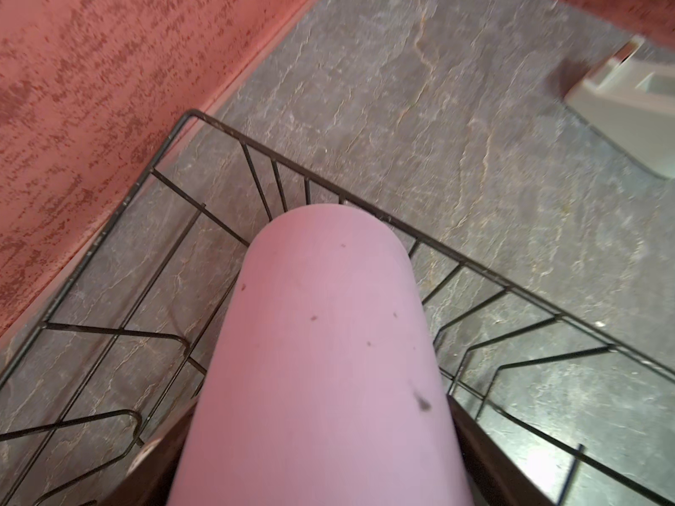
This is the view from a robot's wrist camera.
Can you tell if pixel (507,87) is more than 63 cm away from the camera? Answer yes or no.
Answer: no
